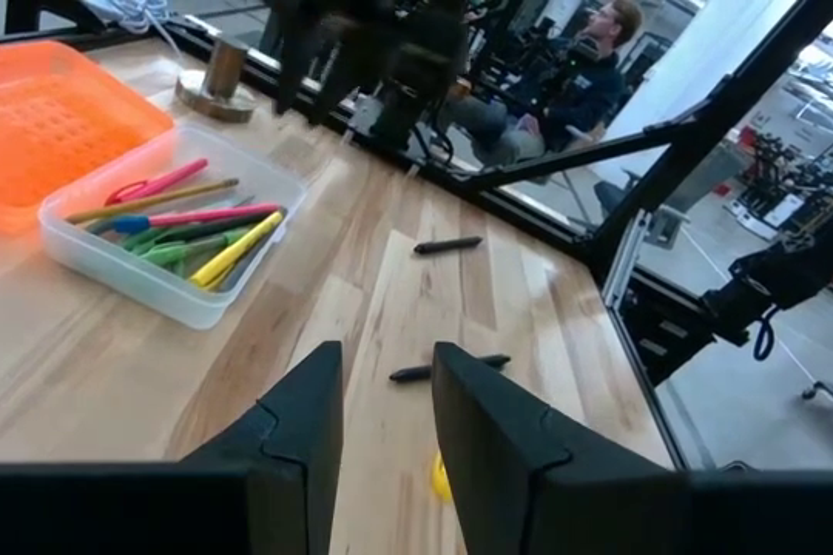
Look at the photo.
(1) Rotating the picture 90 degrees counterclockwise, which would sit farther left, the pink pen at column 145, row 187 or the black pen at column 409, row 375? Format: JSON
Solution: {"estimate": "the pink pen"}
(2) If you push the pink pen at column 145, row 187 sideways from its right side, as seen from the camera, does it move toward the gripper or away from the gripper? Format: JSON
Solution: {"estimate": "away from the gripper"}
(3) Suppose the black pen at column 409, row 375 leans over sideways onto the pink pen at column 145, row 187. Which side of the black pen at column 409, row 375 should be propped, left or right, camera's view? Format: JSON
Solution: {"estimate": "left"}
